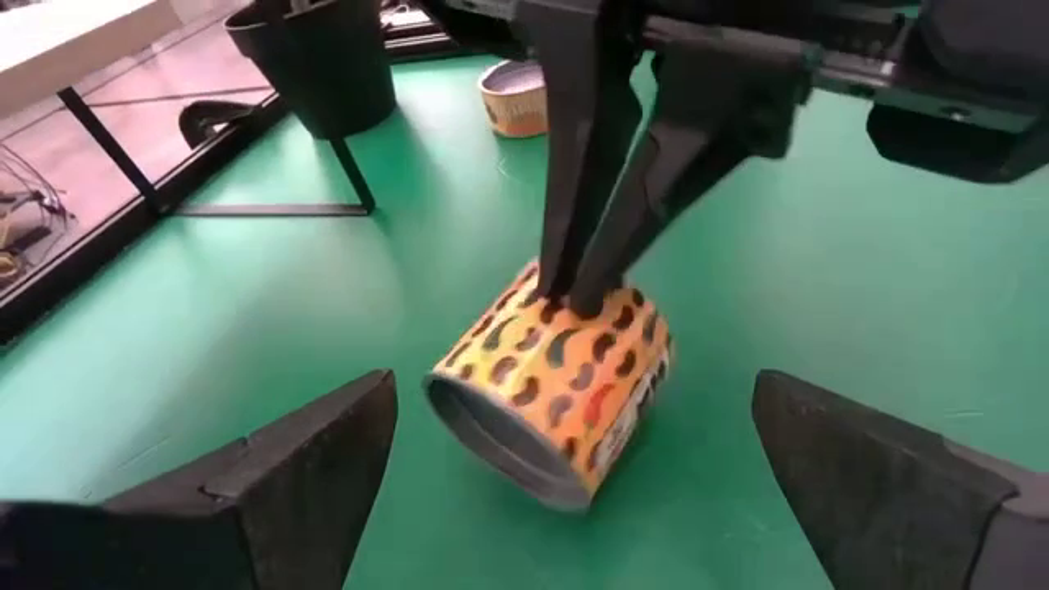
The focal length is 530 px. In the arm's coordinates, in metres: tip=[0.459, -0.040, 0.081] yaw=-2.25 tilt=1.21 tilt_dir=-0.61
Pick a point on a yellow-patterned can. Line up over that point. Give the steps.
Yellow-patterned can: pixel (544, 382)
Spot straight below the gripper: (611, 556)
Error right in the image ≈ -0.011 m
Error up in the image ≈ 0.023 m
Image right, in the arm's axes = (cos(yaw), sin(yaw)) = (cos(-2.25), sin(-2.25)) = (-0.628, -0.778)
Image up, in the arm's axes = (-sin(yaw), cos(yaw)) = (0.778, -0.628)
Move = error right * image right + error up * image up = -0.011 * (-0.628, -0.778) + 0.023 * (0.778, -0.628) = (0.025, -0.006) m
Target = tip + move = (0.459, -0.040) + (0.025, -0.006) = (0.484, -0.046) m
Length of the move = sqrt(0.025^2 + (-0.006)^2) = 0.026 m
Lined up to begin with (within 0.02 m)? 0.026 >= 0.02, so no
